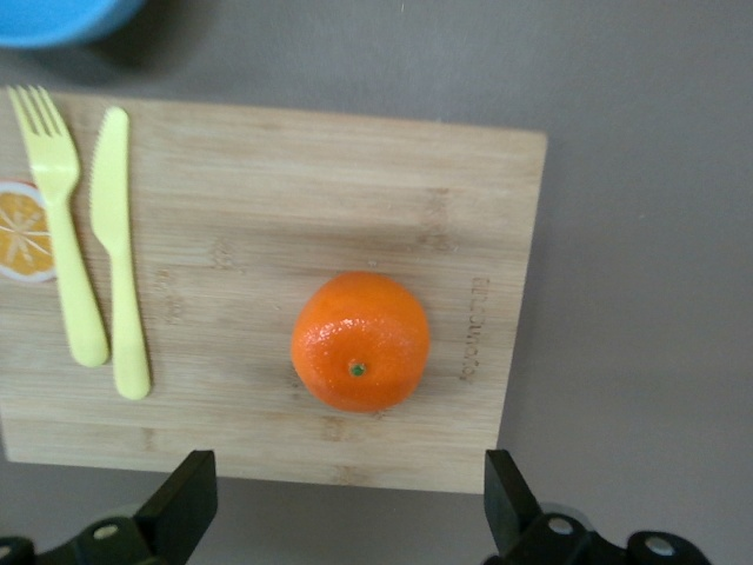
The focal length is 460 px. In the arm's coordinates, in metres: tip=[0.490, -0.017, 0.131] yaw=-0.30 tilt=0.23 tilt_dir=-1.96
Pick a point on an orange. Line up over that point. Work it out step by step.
Orange: at (359, 347)
Spot straight below the gripper: (361, 374)
Gap right in the image ≈ 0.000 m
Gap up in the image ≈ 0.014 m
Image right, in the arm's axes = (cos(yaw), sin(yaw)) = (cos(-0.30), sin(-0.30)) = (0.955, -0.296)
Image up, in the arm's axes = (-sin(yaw), cos(yaw)) = (0.296, 0.955)
Move = gap right · image right + gap up · image up = 0.000 · (0.955, -0.296) + 0.014 · (0.296, 0.955) = (0.004, 0.013) m
New position = tip + move = (0.490, -0.017) + (0.004, 0.013) = (0.494, -0.004) m
Distance to move = √(0.004² + 0.013²) = 0.014 m
Lined up already (within 0.02 m)? 0.014 < 0.02, so yes
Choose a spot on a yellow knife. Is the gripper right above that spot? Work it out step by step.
Yellow knife: at (111, 218)
Spot straight below the gripper: (361, 374)
Gap right in the image ≈ -0.142 m
Gap up in the image ≈ 0.071 m
Image right, in the arm's axes = (cos(yaw), sin(yaw)) = (cos(-0.30), sin(-0.30)) = (0.955, -0.296)
Image up, in the arm's axes = (-sin(yaw), cos(yaw)) = (0.296, 0.955)
Move = gap right · image right + gap up · image up = -0.142 · (0.955, -0.296) + 0.071 · (0.296, 0.955) = (-0.115, 0.110) m
New position = tip + move = (0.490, -0.017) + (-0.115, 0.110) = (0.375, 0.093) m
Distance to move = √((-0.115)² + 0.110²) = 0.159 m
Lined up (within 0.02 m)? 0.159 ≥ 0.02, so no
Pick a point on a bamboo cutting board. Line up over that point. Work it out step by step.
Bamboo cutting board: at (257, 203)
Spot straight below the gripper: (361, 374)
Gap right in the image ≈ -0.059 m
Gap up in the image ≈ 0.077 m
Image right, in the arm's axes = (cos(yaw), sin(yaw)) = (cos(-0.30), sin(-0.30)) = (0.955, -0.296)
Image up, in the arm's axes = (-sin(yaw), cos(yaw)) = (0.296, 0.955)
Move = gap right · image right + gap up · image up = -0.059 · (0.955, -0.296) + 0.077 · (0.296, 0.955) = (-0.034, 0.091) m
New position = tip + move = (0.490, -0.017) + (-0.034, 0.091) = (0.456, 0.074) m
Distance to move = √((-0.034)² + 0.091²) = 0.097 m
Lined up already (within 0.02 m)? 0.097 ≥ 0.02, so no
